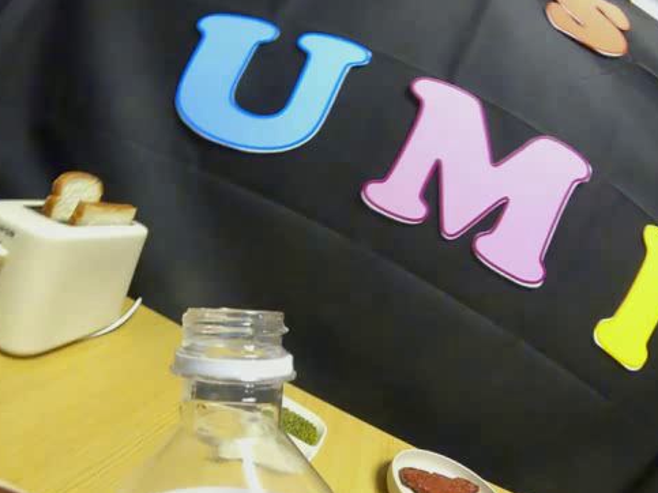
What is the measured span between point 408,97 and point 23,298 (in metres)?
0.677

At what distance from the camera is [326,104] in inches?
29.43

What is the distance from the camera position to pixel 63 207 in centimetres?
45.4

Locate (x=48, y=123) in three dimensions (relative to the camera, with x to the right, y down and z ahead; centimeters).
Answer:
(-56.3, -34.0, 79.0)

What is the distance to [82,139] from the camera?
78.1 cm

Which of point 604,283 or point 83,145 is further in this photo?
point 83,145

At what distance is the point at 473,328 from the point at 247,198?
0.453 m

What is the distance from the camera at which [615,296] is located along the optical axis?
2.295ft

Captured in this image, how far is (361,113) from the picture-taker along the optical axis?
742mm

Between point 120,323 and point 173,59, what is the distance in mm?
592

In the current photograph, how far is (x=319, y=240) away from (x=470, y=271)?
0.257 m

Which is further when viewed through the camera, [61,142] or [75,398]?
[61,142]

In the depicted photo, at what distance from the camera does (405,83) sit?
2.427 ft

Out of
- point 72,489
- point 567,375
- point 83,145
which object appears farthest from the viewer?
point 83,145

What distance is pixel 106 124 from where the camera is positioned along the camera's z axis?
30.58 inches

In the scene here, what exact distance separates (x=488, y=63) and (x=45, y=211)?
0.774 m

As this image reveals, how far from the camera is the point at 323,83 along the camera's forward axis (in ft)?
2.458

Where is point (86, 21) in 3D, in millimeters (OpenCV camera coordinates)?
(-485, -635, 789)

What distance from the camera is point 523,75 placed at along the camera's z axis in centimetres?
72.9

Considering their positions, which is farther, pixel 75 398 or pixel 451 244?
pixel 451 244

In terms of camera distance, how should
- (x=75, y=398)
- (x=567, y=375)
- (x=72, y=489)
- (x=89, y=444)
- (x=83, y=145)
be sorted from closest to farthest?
(x=72, y=489), (x=89, y=444), (x=75, y=398), (x=567, y=375), (x=83, y=145)

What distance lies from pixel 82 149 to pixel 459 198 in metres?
0.705

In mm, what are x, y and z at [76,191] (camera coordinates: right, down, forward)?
(-294, -91, 478)
